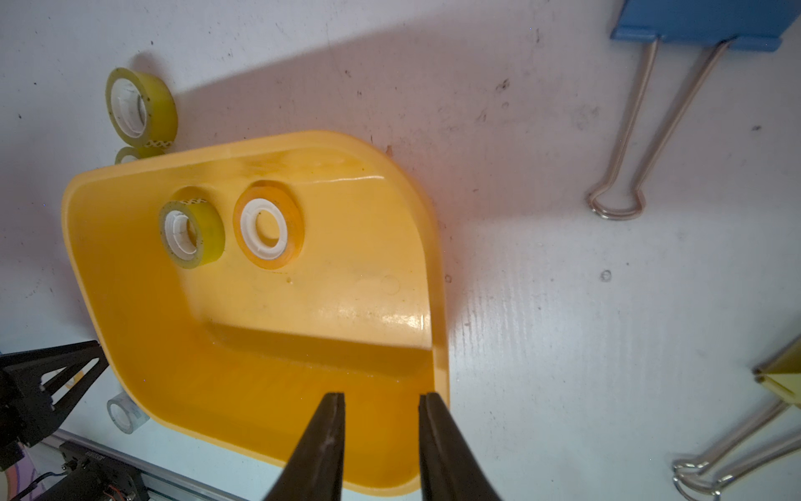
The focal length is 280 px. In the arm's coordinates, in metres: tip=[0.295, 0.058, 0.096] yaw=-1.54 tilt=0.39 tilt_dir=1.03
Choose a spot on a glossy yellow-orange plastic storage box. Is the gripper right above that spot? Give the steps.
Glossy yellow-orange plastic storage box: at (229, 340)
Where the gripper would land: (438, 301)
Error right in the image ≈ -0.183 m
Error up in the image ≈ -0.062 m
Image right, in the arm's axes = (cos(yaw), sin(yaw)) = (cos(-1.54), sin(-1.54)) = (0.031, -1.000)
Image up, in the arm's axes = (-sin(yaw), cos(yaw)) = (1.000, 0.031)
Move = error right × image right + error up × image up = -0.183 × (0.031, -1.000) + (-0.062) × (1.000, 0.031) = (-0.068, 0.181) m
Target = tip + move = (0.295, 0.058) + (-0.068, 0.181) = (0.227, 0.239) m
Distance to move = √((-0.068)² + 0.181²) = 0.193 m
Lined up (within 0.02 m)? 0.193 ≥ 0.02, so no
